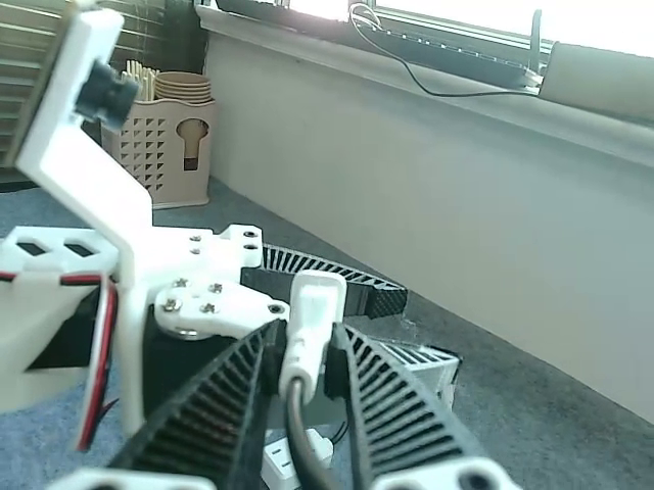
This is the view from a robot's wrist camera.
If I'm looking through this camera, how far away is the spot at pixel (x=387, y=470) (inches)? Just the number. 3.0
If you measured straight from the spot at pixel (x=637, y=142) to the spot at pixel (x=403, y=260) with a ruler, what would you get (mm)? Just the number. 312
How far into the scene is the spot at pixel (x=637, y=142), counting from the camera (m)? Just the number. 0.436
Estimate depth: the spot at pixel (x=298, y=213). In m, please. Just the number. 0.763
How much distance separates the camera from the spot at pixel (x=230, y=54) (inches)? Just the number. 30.3
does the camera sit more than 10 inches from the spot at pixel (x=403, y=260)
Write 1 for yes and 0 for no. 1
